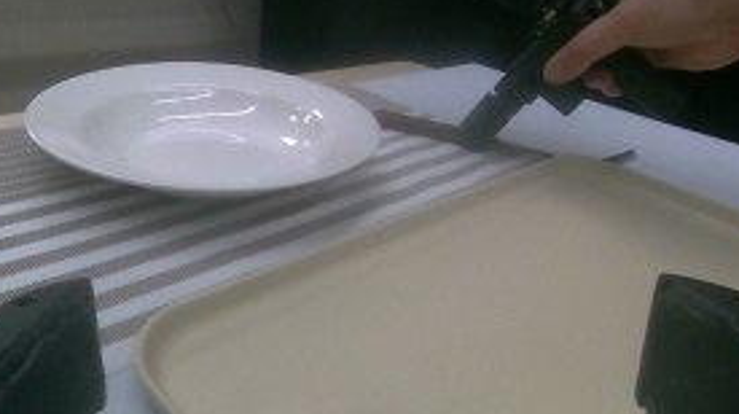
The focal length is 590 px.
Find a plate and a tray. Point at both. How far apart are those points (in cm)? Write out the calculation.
Plate: pixel (200, 127), depth ≈ 41.7 cm
Tray: pixel (495, 345), depth ≈ 25.4 cm
Gap in the image plane ≈ 20.8 cm
Depth gap = 41.7 - 25.4 = 16.3 cm
Straight-line distance = sqrt(gap in the image plane^2 + depth gap^2) = sqrt(20.8^2 + 16.3^2) = 26.4 cm
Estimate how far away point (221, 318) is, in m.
0.248
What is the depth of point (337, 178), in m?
0.386
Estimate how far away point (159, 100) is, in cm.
41.4
